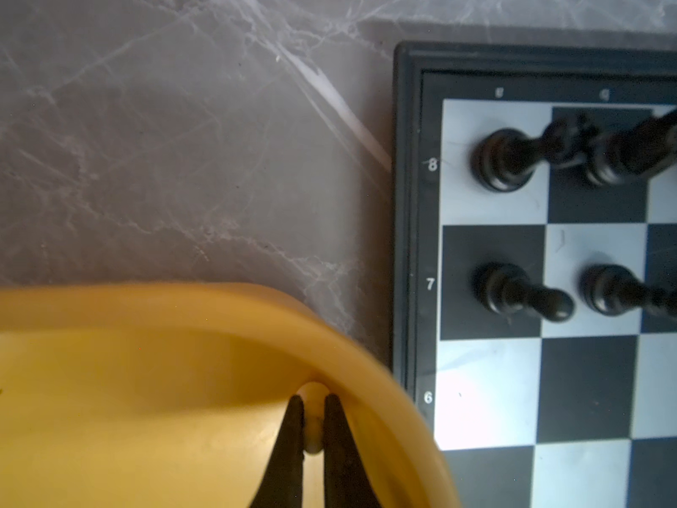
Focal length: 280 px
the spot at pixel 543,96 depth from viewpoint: 3.7 inches
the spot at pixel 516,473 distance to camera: 4.1 inches
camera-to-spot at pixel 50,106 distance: 3.5 inches
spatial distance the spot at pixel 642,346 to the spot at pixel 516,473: 2.3 inches
